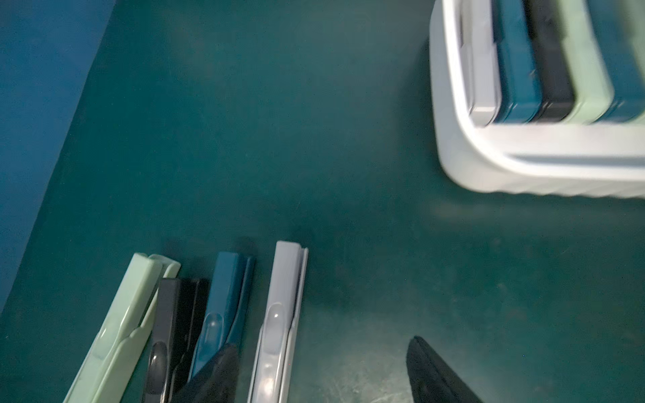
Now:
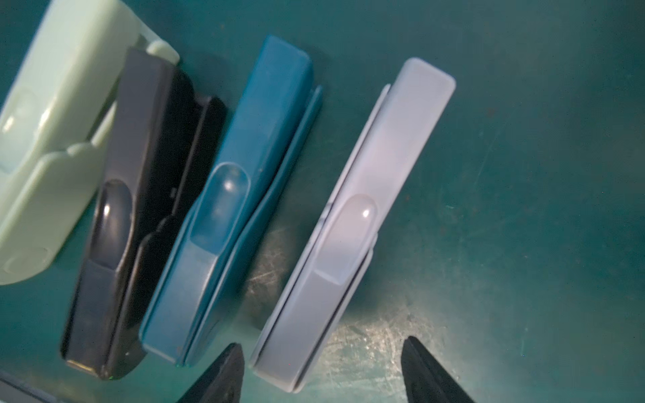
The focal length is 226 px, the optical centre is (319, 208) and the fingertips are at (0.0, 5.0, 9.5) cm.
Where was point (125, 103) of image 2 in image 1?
[160, 303]
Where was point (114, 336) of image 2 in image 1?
out of view
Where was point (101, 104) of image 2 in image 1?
[145, 305]
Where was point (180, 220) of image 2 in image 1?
[191, 352]
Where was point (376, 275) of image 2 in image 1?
[311, 344]
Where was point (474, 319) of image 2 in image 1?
[377, 347]
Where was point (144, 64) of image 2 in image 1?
[168, 283]
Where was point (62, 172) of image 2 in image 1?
[126, 349]
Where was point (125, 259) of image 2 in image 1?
[166, 384]
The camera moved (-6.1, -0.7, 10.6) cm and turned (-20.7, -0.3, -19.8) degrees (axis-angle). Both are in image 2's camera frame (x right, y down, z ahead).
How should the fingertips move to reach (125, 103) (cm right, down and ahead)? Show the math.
Match in image 1: (160, 303)
Lens distortion: small, but non-square pixels can throw off triangulation
Depth by eye ≈ 8.6 cm
Right of the camera ≈ -7.4 cm
Down from the camera ≈ -3.7 cm
From the fingertips = (right, down, depth) - fingertips = (-7.4, -3.7, 8.6) - (0.0, 5.0, 9.5) = (-7.4, -8.7, -0.9) cm
Would closing now pinch that exact spot? no
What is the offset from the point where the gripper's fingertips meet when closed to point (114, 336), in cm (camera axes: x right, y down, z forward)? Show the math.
Match in image 1: out of view, so can't triangulate
Depth by eye ≈ 9.8 cm
Right of the camera ≈ -8.9 cm
Down from the camera ≈ 5.2 cm
From the fingertips = (right, down, depth) - fingertips = (-8.9, 5.2, 9.8) - (0.0, 5.0, 9.5) = (-8.9, 0.2, 0.3) cm
Would closing now pinch that exact spot? no
